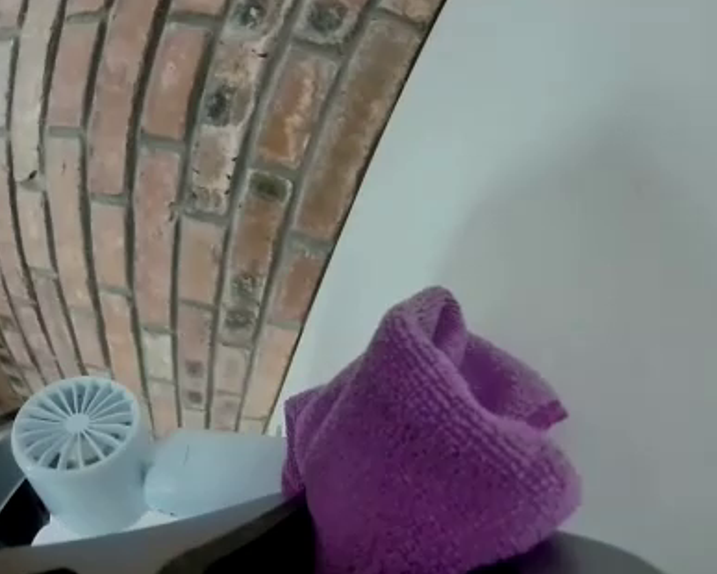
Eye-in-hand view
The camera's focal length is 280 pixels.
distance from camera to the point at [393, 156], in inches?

About 9.8 inches.

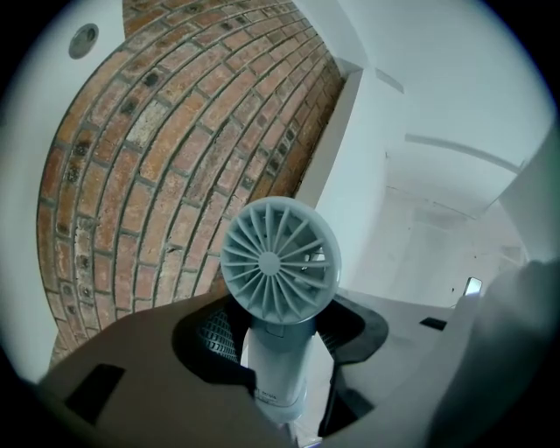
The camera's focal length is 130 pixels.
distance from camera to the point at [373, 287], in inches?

About 55.5 inches.

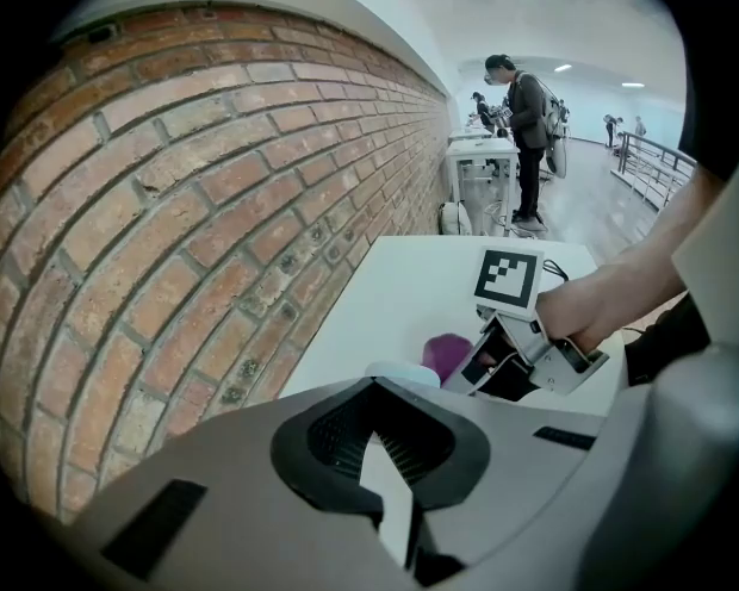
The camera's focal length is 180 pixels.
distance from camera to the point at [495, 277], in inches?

About 6.0 inches.

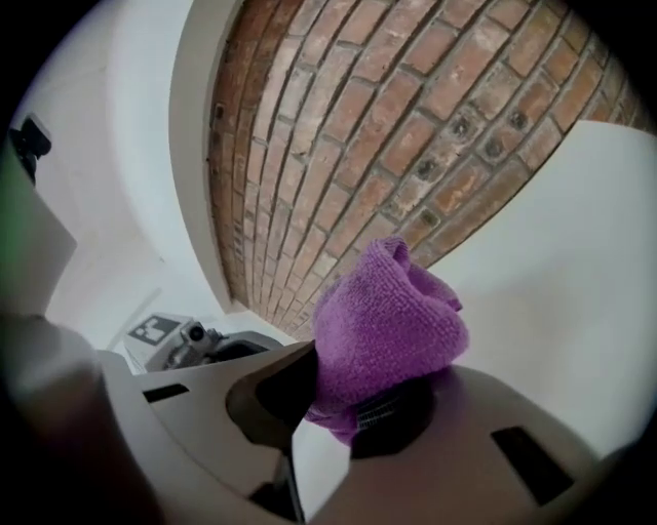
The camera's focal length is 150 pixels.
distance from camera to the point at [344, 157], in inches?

About 10.2 inches.

